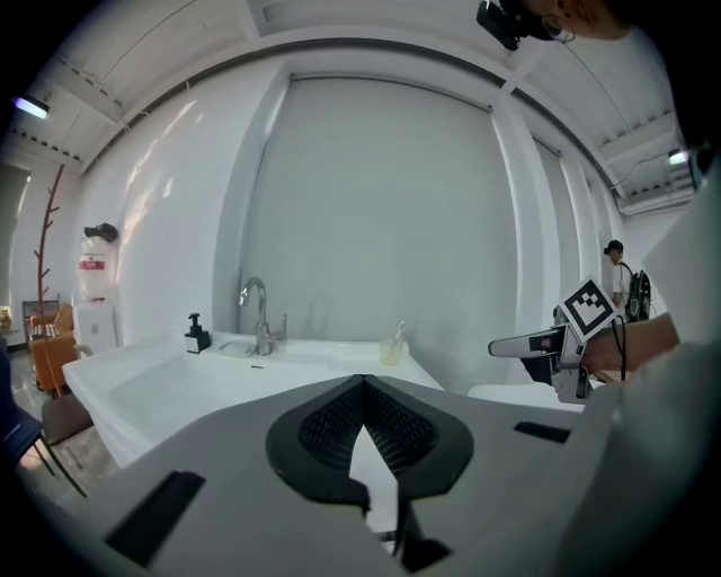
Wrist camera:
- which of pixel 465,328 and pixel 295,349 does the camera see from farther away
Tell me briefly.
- Between pixel 465,328 and pixel 295,349, the object deeper in the scene is pixel 465,328.
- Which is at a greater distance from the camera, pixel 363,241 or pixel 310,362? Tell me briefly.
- Given pixel 363,241 and pixel 310,362, the farther one from the lens is pixel 363,241.
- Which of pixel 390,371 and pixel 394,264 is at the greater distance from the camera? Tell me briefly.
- Of pixel 390,371 and pixel 394,264, the one sitting further away is pixel 394,264.
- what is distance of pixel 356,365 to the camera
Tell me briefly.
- From the viewpoint of this photo, pixel 356,365 is 0.537 meters away.
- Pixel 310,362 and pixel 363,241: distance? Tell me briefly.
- The actual distance between pixel 310,362 and pixel 363,241 is close to 0.537 meters.
